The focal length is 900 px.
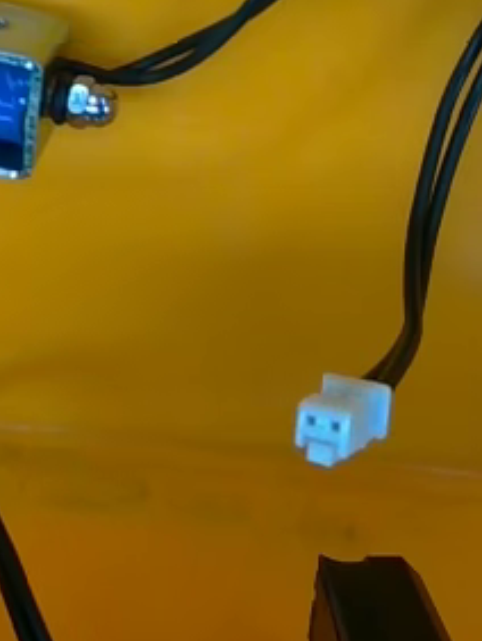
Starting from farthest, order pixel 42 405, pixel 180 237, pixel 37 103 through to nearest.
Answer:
pixel 42 405
pixel 180 237
pixel 37 103

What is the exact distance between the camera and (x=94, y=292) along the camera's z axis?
130 millimetres

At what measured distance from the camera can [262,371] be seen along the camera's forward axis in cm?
14.0

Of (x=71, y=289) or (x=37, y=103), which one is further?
(x=71, y=289)

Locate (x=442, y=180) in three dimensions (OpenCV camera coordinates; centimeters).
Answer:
(2.5, -1.8, 11.4)

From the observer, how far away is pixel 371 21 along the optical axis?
103 millimetres

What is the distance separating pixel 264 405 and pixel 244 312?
19mm

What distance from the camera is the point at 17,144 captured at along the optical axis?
0.322ft

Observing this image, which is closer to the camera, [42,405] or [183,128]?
[183,128]

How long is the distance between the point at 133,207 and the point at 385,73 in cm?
3.7

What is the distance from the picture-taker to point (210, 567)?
0.140 metres

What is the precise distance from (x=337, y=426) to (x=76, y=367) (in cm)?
7.3

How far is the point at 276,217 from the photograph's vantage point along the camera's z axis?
12.1cm

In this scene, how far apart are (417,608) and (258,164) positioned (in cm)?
5.4

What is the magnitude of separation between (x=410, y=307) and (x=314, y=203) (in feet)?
0.062

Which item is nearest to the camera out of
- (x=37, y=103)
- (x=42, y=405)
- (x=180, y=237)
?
(x=37, y=103)

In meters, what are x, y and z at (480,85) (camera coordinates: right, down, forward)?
(0.028, -0.027, 0.105)

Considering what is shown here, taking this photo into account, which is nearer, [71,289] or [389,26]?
[389,26]

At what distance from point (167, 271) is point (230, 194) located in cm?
1.6

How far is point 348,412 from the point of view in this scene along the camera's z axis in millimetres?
74

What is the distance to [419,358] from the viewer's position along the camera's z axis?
0.139 metres

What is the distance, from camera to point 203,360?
139 millimetres

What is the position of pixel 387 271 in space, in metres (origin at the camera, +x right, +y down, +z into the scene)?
(0.020, -0.007, 0.128)
